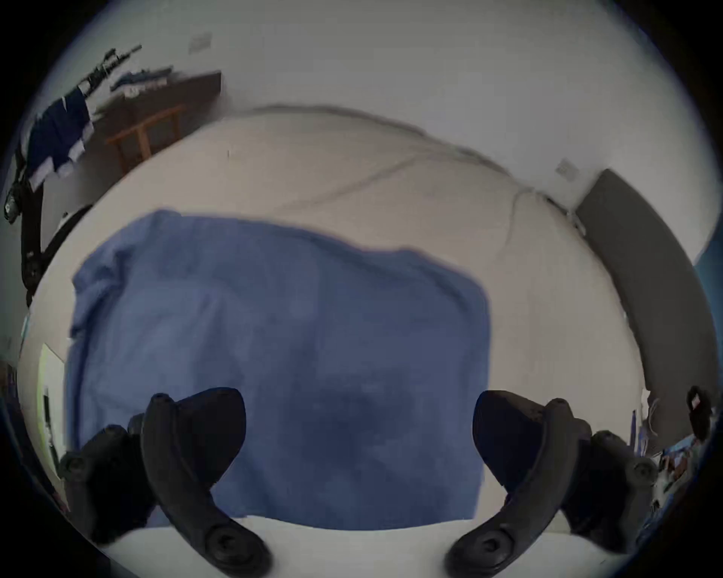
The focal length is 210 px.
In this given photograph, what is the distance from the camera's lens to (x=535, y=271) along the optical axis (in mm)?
328

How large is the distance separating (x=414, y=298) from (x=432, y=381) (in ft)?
0.284

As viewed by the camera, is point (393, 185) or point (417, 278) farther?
point (393, 185)

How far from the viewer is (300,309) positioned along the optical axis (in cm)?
18.4

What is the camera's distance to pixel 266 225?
0.771 feet

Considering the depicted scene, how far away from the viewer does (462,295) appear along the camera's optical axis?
9.41 inches

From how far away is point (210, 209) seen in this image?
23.4cm

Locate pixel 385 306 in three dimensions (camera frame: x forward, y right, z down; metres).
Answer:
(0.206, 0.022, 0.016)

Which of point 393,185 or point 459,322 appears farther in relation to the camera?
point 393,185

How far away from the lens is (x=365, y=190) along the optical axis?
1.072 feet

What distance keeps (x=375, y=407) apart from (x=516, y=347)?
0.628ft

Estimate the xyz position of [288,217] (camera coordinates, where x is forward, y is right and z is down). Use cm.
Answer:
(25.2, -9.3, -9.2)

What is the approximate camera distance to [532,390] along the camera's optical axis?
18.3 centimetres

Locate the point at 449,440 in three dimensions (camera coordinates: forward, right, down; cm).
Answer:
(14.2, 7.4, 12.7)

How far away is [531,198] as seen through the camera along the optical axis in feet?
2.279

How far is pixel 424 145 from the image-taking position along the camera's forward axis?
625 millimetres

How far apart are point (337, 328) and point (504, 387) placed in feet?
0.611

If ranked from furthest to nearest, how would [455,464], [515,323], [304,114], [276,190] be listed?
1. [304,114]
2. [276,190]
3. [515,323]
4. [455,464]

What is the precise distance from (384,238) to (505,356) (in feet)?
0.677

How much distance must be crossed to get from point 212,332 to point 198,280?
63mm

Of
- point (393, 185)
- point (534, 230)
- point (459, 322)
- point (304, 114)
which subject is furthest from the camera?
point (304, 114)

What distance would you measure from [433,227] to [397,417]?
0.265m

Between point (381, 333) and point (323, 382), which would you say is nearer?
point (323, 382)
